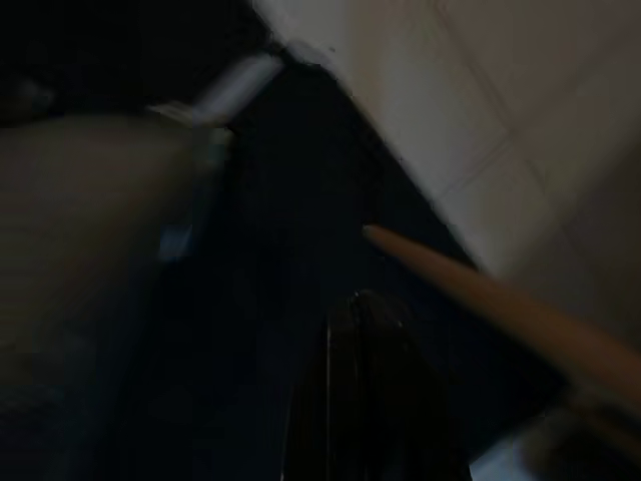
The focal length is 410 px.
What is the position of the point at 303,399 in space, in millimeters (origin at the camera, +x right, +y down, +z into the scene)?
(-3, 29, 71)

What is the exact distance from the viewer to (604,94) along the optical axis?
853 mm

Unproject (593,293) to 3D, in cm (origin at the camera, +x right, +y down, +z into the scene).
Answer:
(61.0, 13.0, 90.5)

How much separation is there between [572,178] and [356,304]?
0.941m

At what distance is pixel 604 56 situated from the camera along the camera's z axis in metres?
0.845

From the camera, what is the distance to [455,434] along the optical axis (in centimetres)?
6.5

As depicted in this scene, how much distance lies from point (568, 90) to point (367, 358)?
96.9 cm

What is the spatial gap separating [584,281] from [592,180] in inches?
8.66

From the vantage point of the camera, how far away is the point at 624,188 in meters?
0.886

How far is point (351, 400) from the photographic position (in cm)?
6.9

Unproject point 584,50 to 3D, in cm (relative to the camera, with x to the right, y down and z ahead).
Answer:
(54.4, -38.0, 83.7)

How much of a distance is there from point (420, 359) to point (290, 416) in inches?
1.05

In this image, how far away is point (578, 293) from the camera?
897 millimetres

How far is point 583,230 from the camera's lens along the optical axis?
879mm

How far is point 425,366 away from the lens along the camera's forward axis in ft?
0.253

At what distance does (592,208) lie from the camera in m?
0.877
